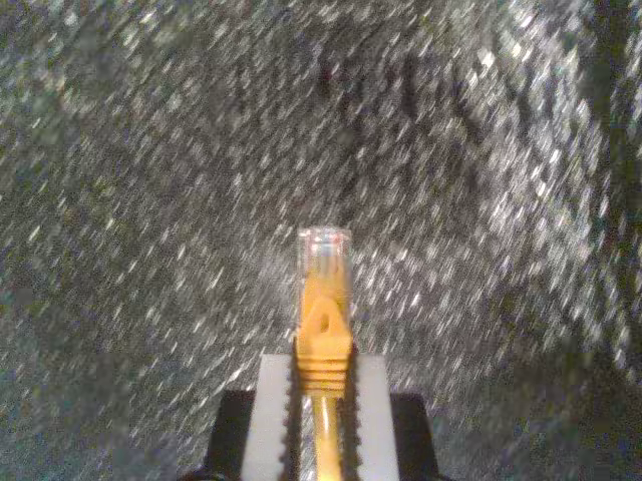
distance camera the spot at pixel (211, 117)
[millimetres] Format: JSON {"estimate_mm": 232}
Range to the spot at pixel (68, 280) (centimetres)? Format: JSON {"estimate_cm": 25.0}
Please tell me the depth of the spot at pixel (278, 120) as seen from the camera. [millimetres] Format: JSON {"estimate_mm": 232}
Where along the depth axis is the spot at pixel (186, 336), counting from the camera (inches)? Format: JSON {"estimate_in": 10.2}
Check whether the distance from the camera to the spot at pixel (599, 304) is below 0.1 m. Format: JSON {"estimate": false}
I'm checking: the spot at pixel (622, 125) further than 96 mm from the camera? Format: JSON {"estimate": true}
